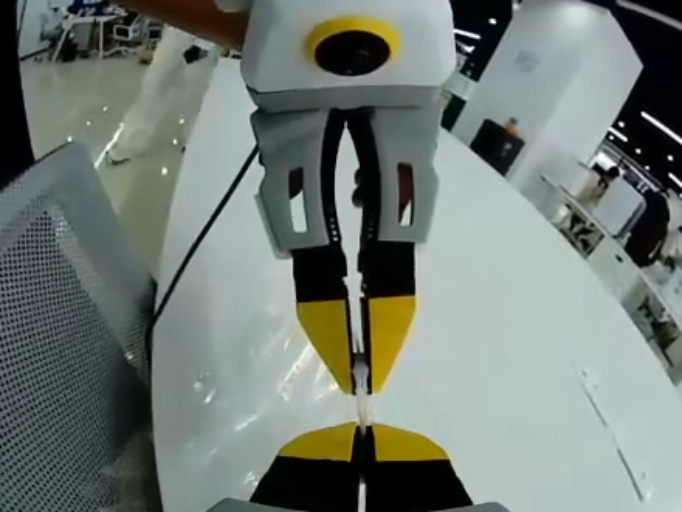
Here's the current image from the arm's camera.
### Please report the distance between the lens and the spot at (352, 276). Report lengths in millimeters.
It's 406 millimeters away.

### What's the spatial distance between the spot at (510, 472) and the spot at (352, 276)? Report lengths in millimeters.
roughly 296 millimeters

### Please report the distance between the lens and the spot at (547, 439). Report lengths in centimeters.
Its depth is about 30.7 centimeters.

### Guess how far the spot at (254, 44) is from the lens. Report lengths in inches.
3.7 inches from the camera.

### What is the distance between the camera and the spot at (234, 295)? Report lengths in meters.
It's 0.319 meters away.

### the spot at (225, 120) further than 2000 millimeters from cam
no

